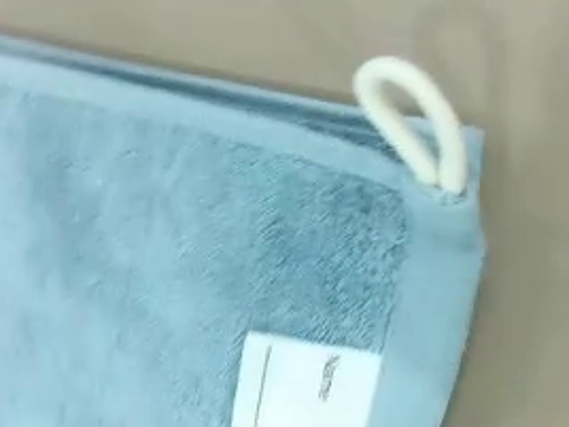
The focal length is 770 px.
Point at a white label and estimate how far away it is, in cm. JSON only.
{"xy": [306, 394], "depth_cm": 19.6}
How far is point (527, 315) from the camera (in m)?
0.189
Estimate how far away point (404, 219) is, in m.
0.184
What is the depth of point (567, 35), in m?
0.175
